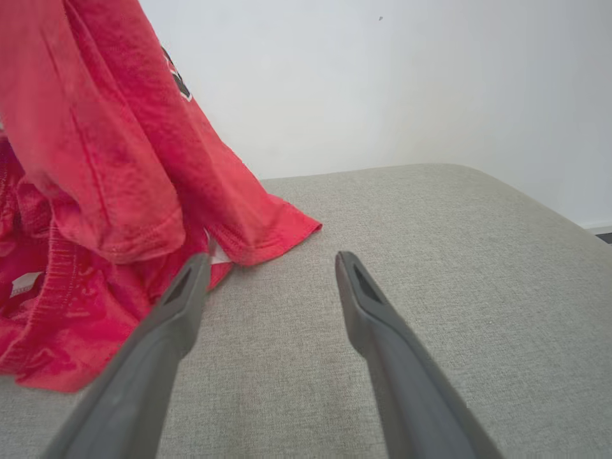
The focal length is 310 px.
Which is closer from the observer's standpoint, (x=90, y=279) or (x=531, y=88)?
(x=90, y=279)

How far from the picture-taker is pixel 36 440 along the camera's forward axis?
6.01 inches

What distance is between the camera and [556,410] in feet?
0.552

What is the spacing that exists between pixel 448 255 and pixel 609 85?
2.189ft

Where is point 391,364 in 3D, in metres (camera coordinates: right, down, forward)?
(0.020, 0.031, 0.071)

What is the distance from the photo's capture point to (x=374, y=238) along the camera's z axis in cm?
30.9

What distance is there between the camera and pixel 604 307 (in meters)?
0.230

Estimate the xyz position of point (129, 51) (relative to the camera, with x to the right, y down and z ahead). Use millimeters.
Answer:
(-93, -94, 164)

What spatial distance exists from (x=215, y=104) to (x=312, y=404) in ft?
1.758

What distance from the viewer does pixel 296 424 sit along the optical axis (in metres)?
0.164

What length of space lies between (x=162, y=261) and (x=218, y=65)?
1.474ft

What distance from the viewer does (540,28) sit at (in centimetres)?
58.2

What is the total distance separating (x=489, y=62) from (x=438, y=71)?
0.093 metres

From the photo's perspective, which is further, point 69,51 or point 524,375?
point 524,375

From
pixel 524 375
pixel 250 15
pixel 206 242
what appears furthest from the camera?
pixel 250 15

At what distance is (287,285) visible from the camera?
0.251 metres

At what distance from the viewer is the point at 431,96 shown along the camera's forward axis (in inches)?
24.20

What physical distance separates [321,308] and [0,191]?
0.233m

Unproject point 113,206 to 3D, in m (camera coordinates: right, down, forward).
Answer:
(-0.099, -0.012, 0.155)

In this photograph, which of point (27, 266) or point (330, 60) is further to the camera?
point (330, 60)

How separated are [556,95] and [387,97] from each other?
1.107 ft

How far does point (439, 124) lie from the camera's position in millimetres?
640

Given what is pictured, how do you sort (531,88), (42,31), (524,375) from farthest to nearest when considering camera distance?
(531,88), (524,375), (42,31)
